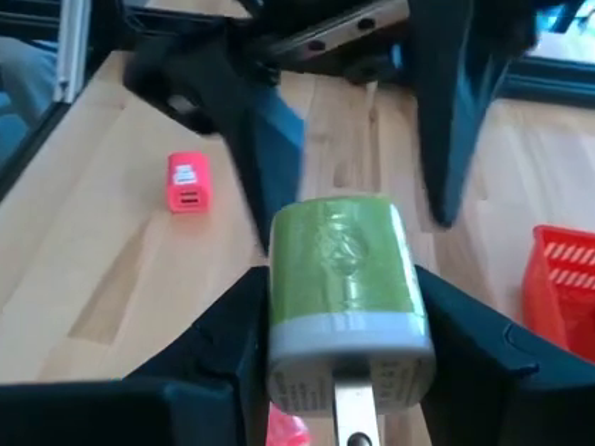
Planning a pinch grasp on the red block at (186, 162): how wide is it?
3.4 centimetres
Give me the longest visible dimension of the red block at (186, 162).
5.0 centimetres
